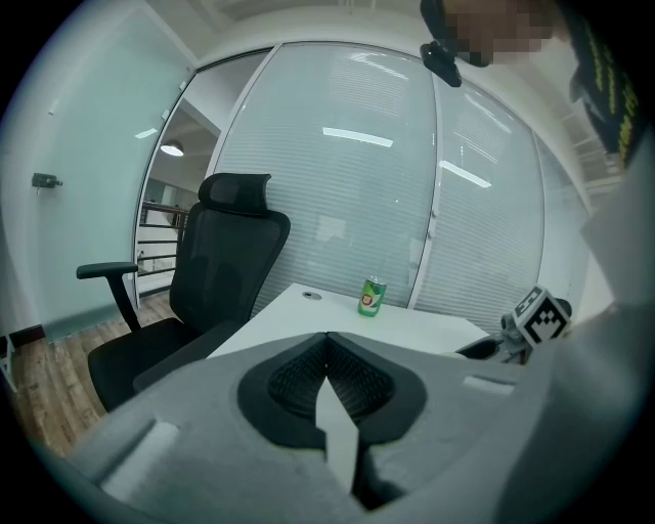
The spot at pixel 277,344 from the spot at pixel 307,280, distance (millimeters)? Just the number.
585
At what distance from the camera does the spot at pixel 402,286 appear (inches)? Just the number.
25.0
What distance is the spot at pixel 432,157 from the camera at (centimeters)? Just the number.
56.7
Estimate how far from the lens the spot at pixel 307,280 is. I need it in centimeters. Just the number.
66.7
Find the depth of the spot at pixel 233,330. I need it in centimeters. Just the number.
28.7
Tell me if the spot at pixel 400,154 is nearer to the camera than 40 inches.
yes
